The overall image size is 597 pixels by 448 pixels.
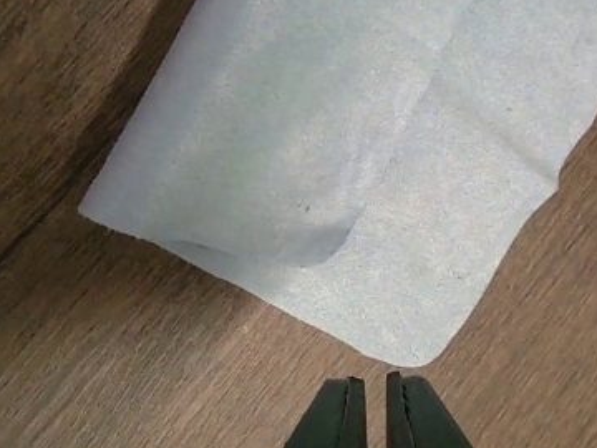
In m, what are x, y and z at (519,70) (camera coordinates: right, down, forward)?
(0.045, -0.031, 0.127)

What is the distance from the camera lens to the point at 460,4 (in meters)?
0.120

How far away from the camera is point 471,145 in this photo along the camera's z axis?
0.421ft

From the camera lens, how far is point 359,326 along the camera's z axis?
0.132m

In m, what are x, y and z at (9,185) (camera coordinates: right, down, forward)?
(-0.045, -0.006, 0.107)

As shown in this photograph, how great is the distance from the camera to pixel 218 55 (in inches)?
4.11

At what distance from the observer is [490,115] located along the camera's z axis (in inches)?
5.03

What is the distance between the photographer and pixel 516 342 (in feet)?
0.482

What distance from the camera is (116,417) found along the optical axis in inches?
4.85

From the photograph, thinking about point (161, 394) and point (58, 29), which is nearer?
point (58, 29)

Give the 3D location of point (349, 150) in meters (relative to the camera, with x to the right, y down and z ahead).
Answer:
(0.010, -0.014, 0.121)

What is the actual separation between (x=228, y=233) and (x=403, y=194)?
0.115 ft

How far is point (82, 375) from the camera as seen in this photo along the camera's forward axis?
0.119 m

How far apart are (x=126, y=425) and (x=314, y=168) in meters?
0.058

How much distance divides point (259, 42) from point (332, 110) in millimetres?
20

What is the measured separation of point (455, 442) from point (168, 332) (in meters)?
0.065

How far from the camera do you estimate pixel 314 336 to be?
131mm

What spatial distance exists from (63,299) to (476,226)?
0.080 m

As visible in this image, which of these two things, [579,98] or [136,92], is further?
[579,98]
